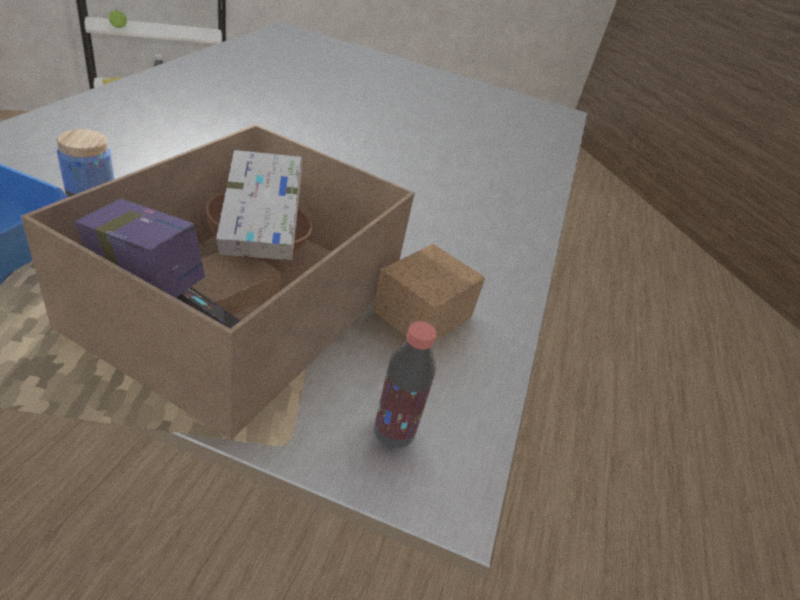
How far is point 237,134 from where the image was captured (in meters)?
0.90

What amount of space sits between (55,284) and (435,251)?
52.0cm

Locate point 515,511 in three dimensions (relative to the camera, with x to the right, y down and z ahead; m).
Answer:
(0.306, 0.561, 1.513)

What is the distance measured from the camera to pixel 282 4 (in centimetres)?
276.3

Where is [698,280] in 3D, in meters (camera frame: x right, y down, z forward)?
(1.379, -0.090, 2.634)

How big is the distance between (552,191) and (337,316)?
30.09 inches

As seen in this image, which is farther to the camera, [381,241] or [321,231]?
[321,231]

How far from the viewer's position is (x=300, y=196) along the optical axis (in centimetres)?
95.7

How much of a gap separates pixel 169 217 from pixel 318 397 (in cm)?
28.5

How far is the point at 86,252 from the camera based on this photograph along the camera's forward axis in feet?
2.00

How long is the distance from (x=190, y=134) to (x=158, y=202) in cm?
48.8

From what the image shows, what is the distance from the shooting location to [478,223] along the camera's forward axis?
1163 mm

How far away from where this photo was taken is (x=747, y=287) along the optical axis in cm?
266.7

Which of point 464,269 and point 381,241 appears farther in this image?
point 464,269

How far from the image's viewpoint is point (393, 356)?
0.64 meters

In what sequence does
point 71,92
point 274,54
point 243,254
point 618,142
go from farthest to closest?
point 618,142 → point 71,92 → point 274,54 → point 243,254

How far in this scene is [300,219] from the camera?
0.92 metres

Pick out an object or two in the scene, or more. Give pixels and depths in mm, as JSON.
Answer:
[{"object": "bottle", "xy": [406, 387], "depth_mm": 631}]
